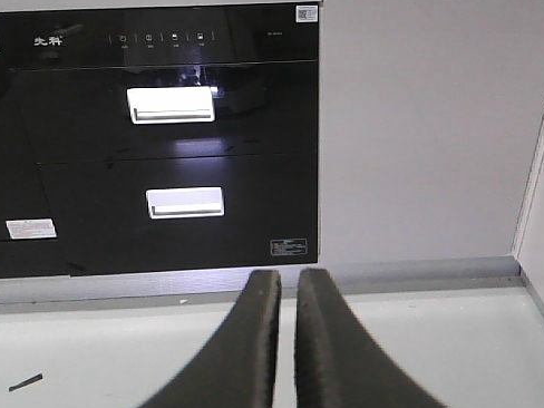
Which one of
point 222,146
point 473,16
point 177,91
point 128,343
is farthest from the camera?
point 128,343

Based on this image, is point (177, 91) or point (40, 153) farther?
point (40, 153)

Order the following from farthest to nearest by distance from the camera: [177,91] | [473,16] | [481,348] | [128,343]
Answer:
[128,343], [481,348], [177,91], [473,16]

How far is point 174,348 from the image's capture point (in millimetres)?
1281

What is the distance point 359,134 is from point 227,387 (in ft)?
3.55

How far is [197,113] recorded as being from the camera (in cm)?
109.7

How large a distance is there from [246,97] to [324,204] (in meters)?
0.31

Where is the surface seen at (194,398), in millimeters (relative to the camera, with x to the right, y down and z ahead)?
(-10, 25, 73)

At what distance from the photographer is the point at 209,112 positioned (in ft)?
3.60

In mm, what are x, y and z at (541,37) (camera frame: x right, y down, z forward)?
(500, -310, 1008)

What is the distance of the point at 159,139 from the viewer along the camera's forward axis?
113.0 cm

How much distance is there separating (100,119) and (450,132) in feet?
2.31

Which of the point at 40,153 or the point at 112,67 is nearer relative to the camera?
the point at 112,67

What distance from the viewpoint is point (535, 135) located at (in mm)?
1132

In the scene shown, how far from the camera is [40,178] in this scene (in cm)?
117.9

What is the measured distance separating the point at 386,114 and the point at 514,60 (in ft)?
0.84

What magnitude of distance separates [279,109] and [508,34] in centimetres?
45.1

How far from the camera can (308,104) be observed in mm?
1089

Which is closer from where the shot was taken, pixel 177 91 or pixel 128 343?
pixel 177 91

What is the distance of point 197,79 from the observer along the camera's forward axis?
1056mm

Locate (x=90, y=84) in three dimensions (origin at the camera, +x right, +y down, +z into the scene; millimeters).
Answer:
(-342, -227, 1056)

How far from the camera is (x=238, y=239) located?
1.29 meters

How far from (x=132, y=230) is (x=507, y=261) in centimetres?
89.3
